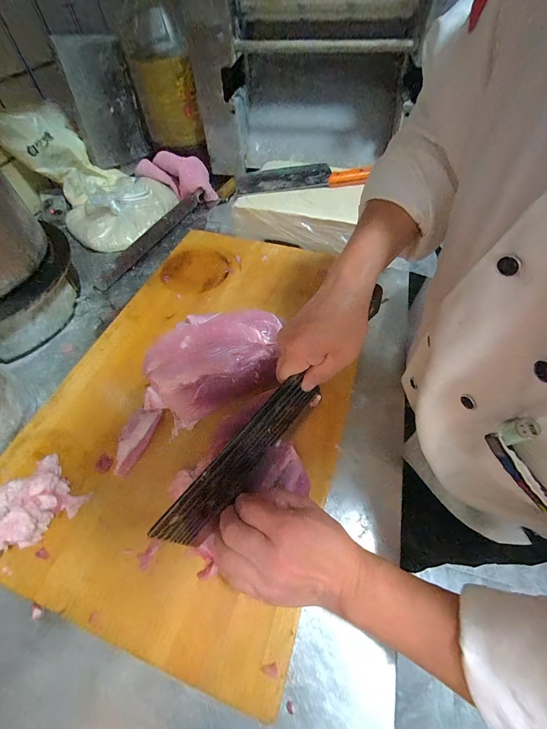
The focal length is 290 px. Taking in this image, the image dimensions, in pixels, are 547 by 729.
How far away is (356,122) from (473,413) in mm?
678

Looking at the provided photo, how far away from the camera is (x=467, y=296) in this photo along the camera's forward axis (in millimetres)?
218

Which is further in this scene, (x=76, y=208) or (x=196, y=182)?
(x=196, y=182)

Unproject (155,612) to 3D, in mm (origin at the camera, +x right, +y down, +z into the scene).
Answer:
(-106, 222, 260)

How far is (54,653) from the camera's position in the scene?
26.4 cm

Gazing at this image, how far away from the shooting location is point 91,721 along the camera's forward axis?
24.0 cm

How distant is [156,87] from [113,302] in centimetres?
45.3

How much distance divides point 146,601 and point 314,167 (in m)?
0.712

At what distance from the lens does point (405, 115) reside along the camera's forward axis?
1.867 ft

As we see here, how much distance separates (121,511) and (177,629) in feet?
0.387

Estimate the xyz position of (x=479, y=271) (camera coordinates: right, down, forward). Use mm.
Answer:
(144, -65, 203)

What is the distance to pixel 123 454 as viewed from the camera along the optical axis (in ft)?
1.070

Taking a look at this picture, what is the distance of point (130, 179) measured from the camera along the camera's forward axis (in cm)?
63.6

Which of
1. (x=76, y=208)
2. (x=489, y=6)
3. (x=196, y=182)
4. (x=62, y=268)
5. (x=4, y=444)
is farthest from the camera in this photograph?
(x=196, y=182)

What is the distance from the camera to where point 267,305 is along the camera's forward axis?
0.464m

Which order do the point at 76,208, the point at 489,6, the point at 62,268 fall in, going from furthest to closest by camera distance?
the point at 76,208, the point at 62,268, the point at 489,6

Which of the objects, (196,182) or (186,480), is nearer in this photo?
(186,480)

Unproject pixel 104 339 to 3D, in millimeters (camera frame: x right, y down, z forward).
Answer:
(-246, -37, 423)

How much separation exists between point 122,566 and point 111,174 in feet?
2.367

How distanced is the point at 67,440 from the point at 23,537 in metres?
0.103

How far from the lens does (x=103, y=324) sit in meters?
0.471

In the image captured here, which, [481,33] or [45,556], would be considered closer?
[481,33]

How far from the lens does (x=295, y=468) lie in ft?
1.022
